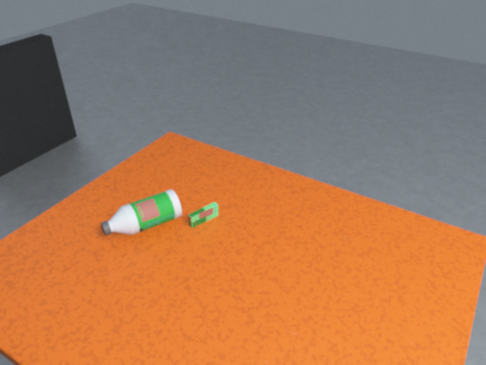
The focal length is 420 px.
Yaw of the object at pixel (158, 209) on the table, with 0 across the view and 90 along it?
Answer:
32 degrees
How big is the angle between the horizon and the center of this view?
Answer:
36 degrees
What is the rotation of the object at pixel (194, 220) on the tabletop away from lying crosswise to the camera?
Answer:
39 degrees
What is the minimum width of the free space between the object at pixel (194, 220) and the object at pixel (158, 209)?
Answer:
2 cm
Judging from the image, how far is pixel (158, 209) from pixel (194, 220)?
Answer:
8 cm
